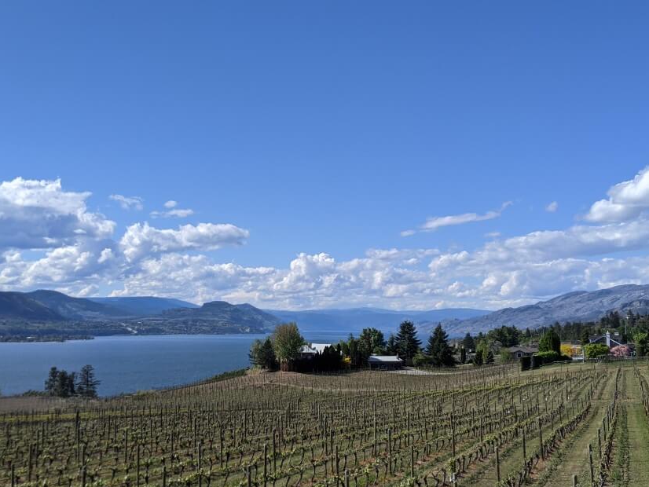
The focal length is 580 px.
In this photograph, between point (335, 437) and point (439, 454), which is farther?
point (335, 437)

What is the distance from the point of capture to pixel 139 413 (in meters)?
51.1

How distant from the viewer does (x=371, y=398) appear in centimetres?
5833

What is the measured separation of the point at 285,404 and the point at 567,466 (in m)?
37.0

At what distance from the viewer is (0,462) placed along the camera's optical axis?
2514 centimetres

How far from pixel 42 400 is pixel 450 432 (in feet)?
201

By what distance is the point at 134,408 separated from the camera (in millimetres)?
56307

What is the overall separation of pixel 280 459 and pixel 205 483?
5.25 metres

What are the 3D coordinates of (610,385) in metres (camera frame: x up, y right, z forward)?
(-13.87, 27.37, 58.15)

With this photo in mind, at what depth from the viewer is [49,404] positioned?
67.3 meters

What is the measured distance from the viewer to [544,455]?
23.8m

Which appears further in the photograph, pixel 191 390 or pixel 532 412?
pixel 191 390

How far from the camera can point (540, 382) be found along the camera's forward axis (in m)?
62.7

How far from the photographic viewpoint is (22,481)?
20926 mm

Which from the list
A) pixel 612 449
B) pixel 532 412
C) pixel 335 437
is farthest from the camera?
pixel 532 412

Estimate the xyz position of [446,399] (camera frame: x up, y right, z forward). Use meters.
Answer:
(-15.22, 11.64, 56.60)

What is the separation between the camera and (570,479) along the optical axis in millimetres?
19439

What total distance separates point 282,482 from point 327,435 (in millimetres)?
11309

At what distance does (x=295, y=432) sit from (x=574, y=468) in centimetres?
1667

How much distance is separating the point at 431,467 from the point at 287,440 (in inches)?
406

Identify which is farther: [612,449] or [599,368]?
[599,368]

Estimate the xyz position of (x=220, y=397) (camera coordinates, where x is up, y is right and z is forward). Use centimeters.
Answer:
(-1873, -1266, 6826)

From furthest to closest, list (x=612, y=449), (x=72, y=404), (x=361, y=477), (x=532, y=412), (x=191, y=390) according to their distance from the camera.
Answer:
(x=191, y=390), (x=72, y=404), (x=532, y=412), (x=612, y=449), (x=361, y=477)
